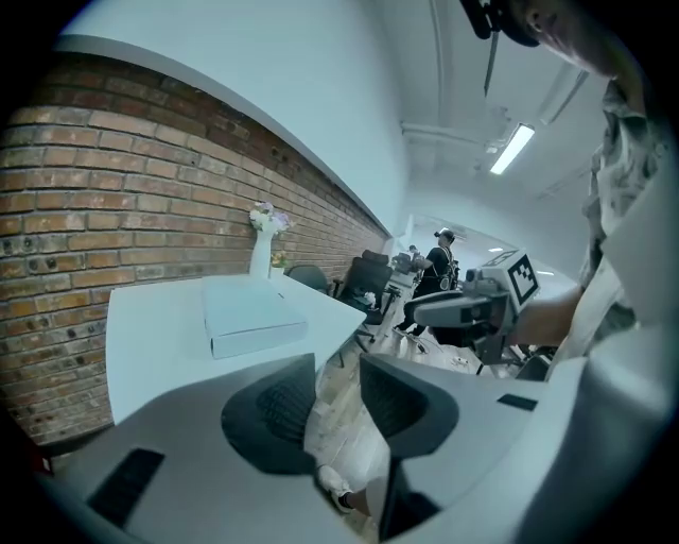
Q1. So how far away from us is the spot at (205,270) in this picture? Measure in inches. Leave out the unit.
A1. 22.6

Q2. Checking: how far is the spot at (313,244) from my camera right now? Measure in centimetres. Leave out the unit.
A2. 122.2

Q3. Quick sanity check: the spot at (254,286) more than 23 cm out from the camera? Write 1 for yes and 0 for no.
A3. 1

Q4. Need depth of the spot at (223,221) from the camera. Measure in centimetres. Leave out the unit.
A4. 58.3

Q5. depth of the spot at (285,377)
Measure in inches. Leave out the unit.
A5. 3.0

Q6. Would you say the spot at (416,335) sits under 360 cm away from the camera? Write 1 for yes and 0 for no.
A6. 1

